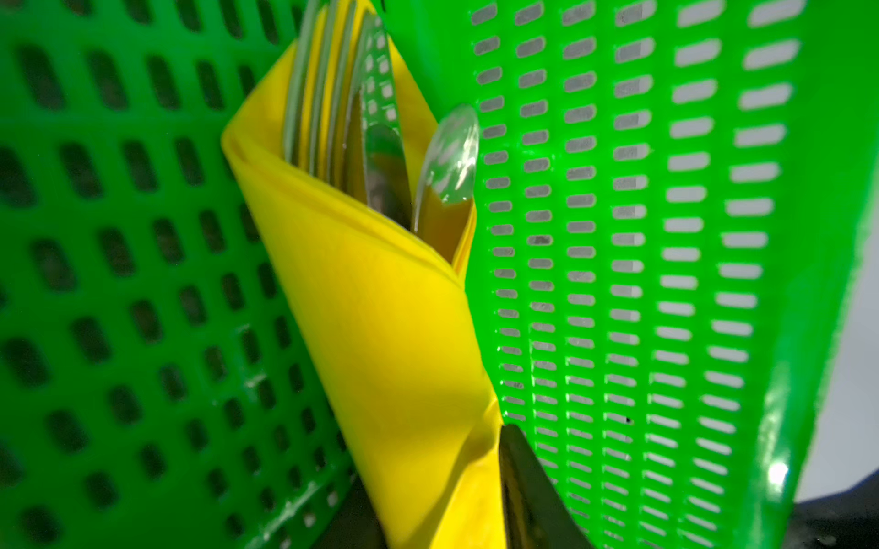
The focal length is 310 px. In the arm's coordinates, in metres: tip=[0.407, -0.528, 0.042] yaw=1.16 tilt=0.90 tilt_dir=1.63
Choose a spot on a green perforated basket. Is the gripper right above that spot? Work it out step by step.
Green perforated basket: pixel (126, 422)
Spot straight below the gripper: (405, 426)
Offset right in the picture: about -0.064 m
Offset up in the picture: about 0.030 m
Picture right, in the arm's axes = (cos(yaw), sin(yaw)) = (cos(1.16), sin(1.16)) = (0.399, 0.917)
Picture up, in the arm's axes = (-sin(yaw), cos(yaw)) = (-0.917, 0.399)
Move = offset right * picture right + offset up * picture up = -0.064 * (0.399, 0.917) + 0.030 * (-0.917, 0.399) = (-0.053, -0.047) m
Target = tip + move = (0.407, -0.528) + (-0.053, -0.047) = (0.354, -0.575) m
Distance to move = sqrt((-0.053)^2 + (-0.047)^2) = 0.071 m
Lined up (within 0.02 m)? 0.071 >= 0.02, so no
